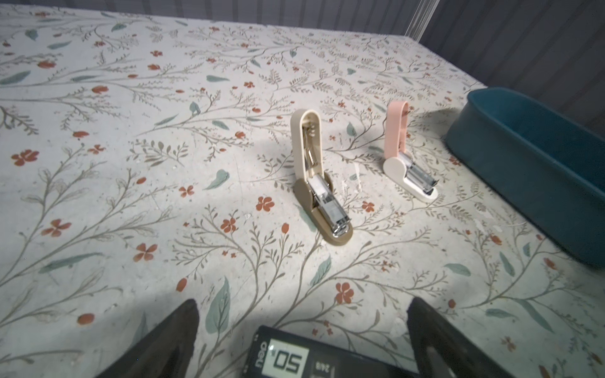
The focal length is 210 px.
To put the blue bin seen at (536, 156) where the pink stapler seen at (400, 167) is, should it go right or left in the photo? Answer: left
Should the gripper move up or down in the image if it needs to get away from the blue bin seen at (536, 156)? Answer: down
